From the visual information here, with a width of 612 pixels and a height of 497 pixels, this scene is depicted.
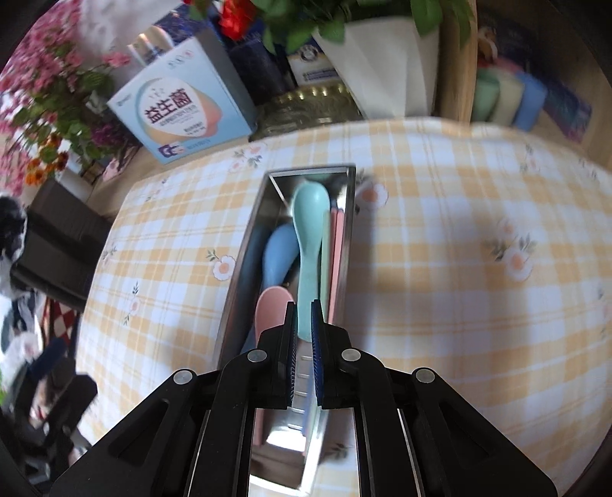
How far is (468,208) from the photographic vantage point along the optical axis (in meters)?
0.201

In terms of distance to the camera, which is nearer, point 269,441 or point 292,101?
point 269,441

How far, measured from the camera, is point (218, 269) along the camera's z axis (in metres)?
0.257

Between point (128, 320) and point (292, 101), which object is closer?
point (128, 320)

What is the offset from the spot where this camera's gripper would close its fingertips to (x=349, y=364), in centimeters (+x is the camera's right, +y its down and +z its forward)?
(1.5, 0.2, -5.5)

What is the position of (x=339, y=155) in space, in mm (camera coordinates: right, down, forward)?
(48, -126, 281)

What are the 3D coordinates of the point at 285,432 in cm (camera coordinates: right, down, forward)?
(-1.5, 15.4, 16.1)

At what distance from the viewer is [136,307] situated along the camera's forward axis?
0.273 meters

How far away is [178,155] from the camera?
467 mm

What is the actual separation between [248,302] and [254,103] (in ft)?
1.499

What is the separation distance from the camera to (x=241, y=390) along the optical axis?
6.2 cm

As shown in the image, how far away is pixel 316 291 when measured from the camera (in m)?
0.186

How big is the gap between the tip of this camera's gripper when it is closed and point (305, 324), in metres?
0.057

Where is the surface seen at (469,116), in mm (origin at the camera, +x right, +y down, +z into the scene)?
(225, -184, 216)

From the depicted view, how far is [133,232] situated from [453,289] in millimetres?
487

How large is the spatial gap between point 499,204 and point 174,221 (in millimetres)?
437

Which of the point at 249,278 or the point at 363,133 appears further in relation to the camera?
the point at 363,133

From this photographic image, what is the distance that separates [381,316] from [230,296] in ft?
0.414

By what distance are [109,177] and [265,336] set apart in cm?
97.7

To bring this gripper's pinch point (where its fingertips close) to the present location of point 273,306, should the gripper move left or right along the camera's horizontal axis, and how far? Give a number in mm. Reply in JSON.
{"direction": "left", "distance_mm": 25}

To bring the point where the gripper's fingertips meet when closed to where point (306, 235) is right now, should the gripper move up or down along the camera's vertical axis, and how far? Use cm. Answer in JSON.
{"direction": "up", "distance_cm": 5.4}

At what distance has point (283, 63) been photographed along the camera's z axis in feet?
1.323

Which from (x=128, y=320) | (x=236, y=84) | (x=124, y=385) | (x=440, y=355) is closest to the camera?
(x=440, y=355)

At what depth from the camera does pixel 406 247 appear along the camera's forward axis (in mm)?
205

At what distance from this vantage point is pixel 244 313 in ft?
0.650

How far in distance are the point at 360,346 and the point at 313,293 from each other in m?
0.060

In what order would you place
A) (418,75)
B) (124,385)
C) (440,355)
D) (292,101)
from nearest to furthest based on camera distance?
(440,355) → (418,75) → (124,385) → (292,101)
